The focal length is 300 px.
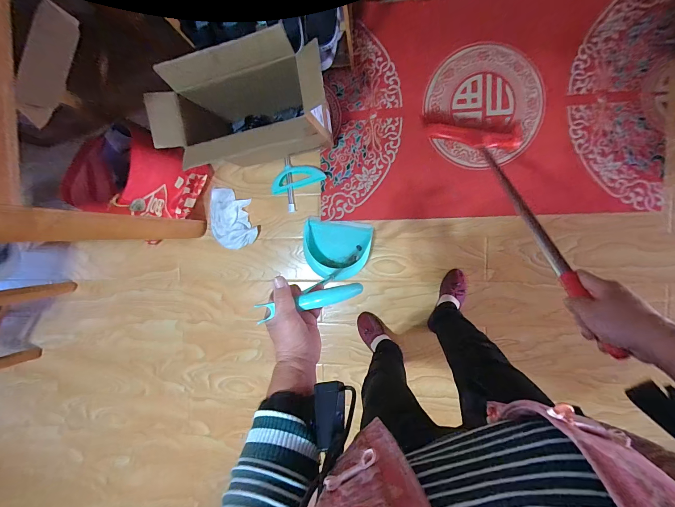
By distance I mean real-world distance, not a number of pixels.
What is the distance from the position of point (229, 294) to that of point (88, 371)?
724 millimetres

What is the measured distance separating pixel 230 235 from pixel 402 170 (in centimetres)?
68.3

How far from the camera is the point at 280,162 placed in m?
1.114

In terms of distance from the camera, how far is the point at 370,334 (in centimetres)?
111.7

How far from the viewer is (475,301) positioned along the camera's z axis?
110.7 centimetres

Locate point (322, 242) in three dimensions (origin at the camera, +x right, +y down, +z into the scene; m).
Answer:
(-0.055, -0.041, 1.131)

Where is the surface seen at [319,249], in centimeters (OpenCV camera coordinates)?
(-6.6, -1.4, 113.2)

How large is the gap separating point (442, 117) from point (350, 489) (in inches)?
43.71

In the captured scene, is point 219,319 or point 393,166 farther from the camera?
point 219,319

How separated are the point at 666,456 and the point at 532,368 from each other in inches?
40.35

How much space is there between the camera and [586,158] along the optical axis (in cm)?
101.5

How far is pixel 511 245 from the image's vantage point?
1060 mm

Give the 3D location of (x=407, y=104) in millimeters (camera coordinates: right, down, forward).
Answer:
(247, -526, 1062)

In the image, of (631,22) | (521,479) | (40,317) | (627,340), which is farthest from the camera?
(40,317)

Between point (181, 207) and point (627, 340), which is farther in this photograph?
point (181, 207)

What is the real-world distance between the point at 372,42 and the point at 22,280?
5.103 ft

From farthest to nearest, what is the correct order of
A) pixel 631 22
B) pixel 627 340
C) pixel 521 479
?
1. pixel 631 22
2. pixel 627 340
3. pixel 521 479

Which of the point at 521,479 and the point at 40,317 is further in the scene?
the point at 40,317

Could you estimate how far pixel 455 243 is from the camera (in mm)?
1112

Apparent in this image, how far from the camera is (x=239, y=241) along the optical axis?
114.2 cm

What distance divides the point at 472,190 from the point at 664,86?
0.631 metres

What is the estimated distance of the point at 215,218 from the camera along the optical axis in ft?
3.723

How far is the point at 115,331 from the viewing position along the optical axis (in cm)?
126.1
